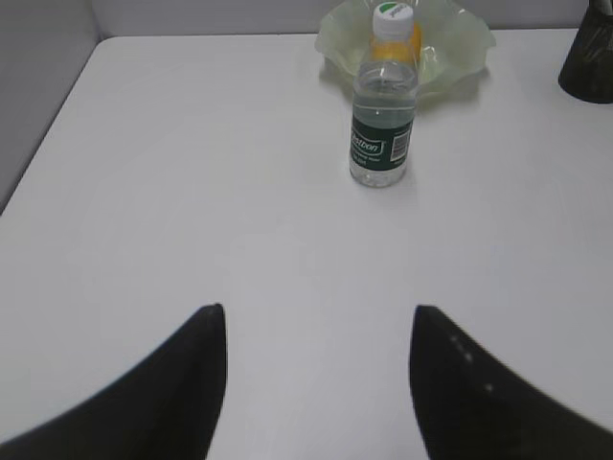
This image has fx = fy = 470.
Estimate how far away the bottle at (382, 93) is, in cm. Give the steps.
Actual size ≈ 5.4 cm
Edges: (354, 92), (416, 96)
Size in pixels = √((416 - 354)² + (96 - 92)²) = 62 px
Distance from the camera = focal length × actual size / size in pixels = 470 × 5.4 / 62 = 40.9 cm
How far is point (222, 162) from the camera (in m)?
0.510
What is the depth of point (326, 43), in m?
0.599
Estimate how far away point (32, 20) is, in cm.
53.2
